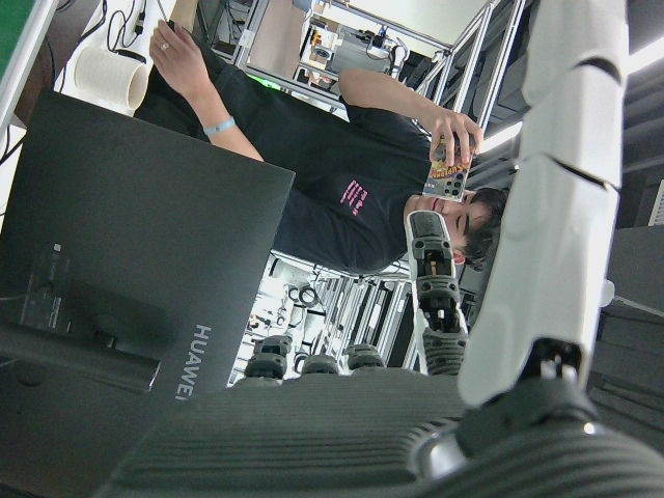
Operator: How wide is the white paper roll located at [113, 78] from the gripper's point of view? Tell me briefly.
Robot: Around 7.6 centimeters across.
